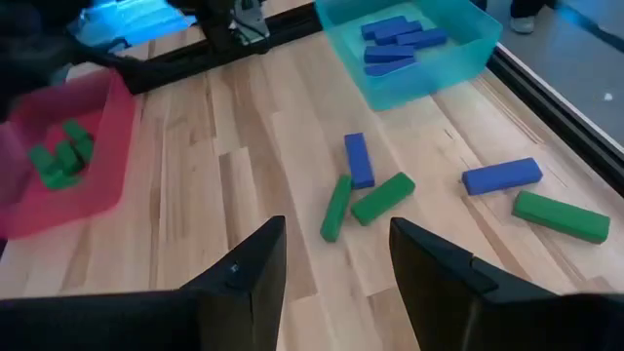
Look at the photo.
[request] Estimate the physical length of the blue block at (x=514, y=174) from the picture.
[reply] 3.1 in
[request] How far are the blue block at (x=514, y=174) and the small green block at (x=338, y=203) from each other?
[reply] 7.5 in
